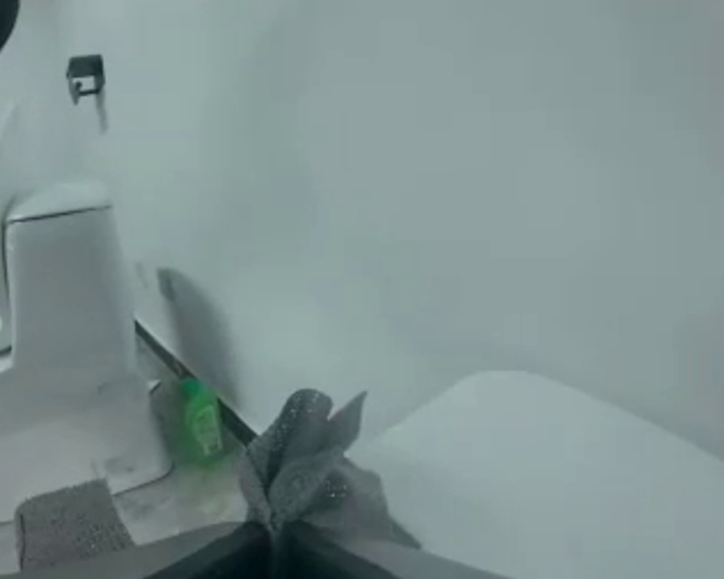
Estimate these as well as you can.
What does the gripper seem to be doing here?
It seems to be holding a grey cloth, perhaps to wipe something down.

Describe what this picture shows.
A gripper holds a bunched grey cloth beside a large smooth white surface, with a white toilet, a green bottle on the floor and a small dark fixture on the wall to the left.

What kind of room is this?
It looks like a bathroom with pale walls.

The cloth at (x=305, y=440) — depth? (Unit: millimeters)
118 mm

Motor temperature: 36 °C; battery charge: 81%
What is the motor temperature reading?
The motor temperature is 36 °C.

